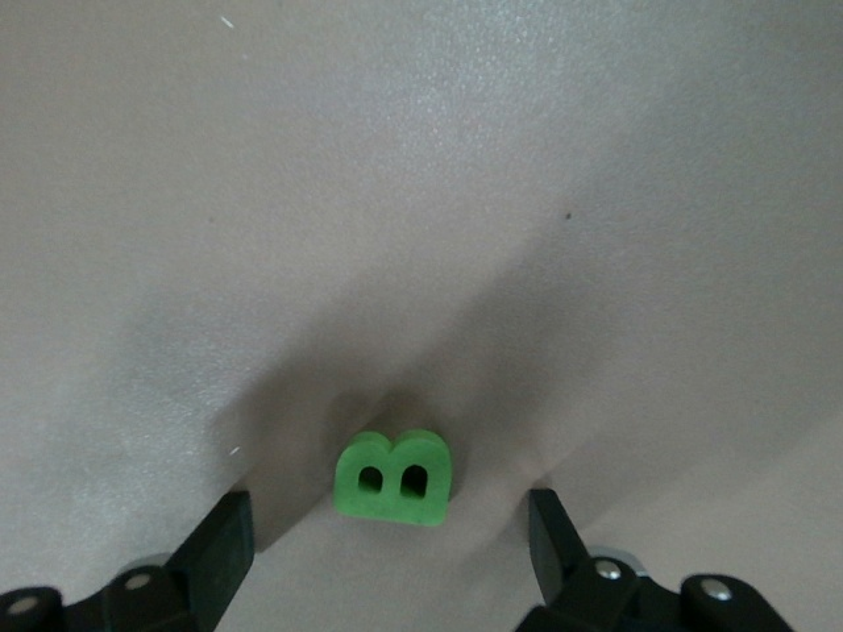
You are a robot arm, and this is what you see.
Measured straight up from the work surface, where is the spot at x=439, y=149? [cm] 0.0
